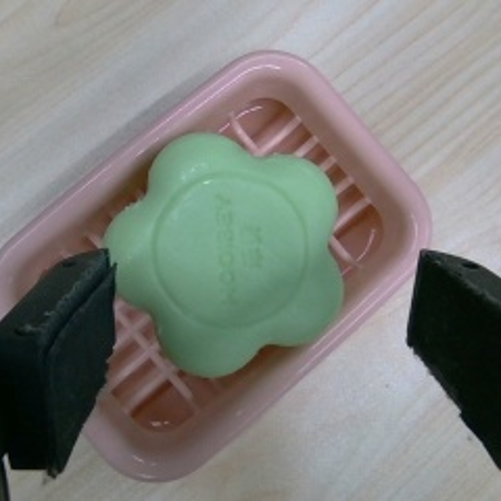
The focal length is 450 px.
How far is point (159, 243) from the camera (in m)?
0.113
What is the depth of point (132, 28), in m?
0.169
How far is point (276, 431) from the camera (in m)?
0.163
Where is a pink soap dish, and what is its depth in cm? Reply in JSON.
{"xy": [170, 414], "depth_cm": 14.6}
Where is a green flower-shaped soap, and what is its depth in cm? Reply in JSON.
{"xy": [228, 270], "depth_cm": 11.3}
